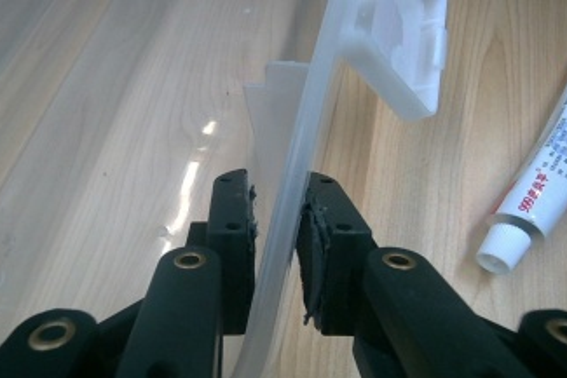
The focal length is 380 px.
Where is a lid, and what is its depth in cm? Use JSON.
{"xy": [506, 243], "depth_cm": 14.9}
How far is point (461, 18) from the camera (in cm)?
22.3
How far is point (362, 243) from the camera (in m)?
0.080
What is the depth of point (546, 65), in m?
0.200
